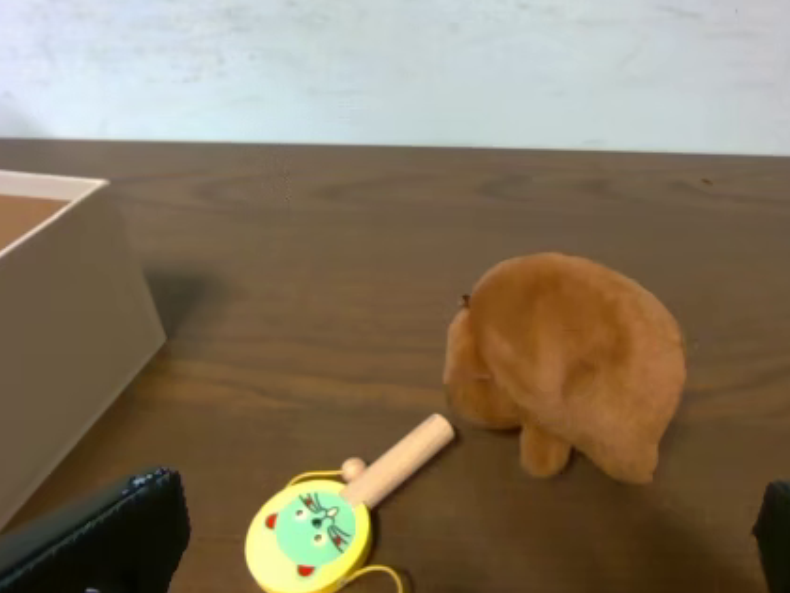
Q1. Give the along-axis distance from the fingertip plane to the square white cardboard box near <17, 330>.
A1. 15.0 cm

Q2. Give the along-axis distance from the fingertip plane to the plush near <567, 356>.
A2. 14.2 cm

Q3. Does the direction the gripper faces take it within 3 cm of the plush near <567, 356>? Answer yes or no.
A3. No

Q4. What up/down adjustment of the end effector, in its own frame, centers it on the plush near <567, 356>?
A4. Down: 5.2 cm

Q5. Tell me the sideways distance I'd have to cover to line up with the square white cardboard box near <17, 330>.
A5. Left: 18.7 cm

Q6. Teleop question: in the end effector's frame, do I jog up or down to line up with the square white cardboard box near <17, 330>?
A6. Down

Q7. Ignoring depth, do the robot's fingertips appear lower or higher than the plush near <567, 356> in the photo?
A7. Lower

